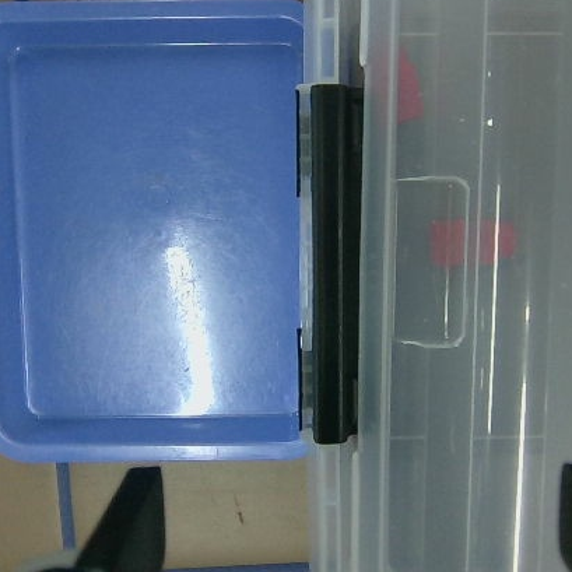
From one end to the other, the black latch near (334,104) is roughly 18 cm.
The black latch near (334,104) is roughly 2 cm across.
The distance from the camera to the black latch near (334,104) comes out to 31 cm.
